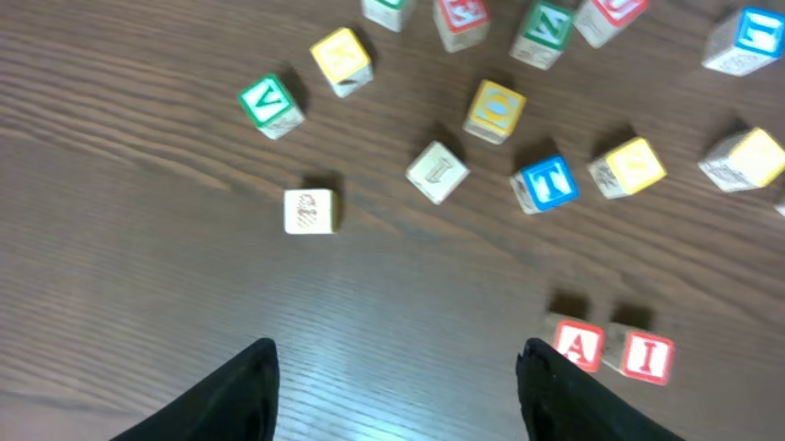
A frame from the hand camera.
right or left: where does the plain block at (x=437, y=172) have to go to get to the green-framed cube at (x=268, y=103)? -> left
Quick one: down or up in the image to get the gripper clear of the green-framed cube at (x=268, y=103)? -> down
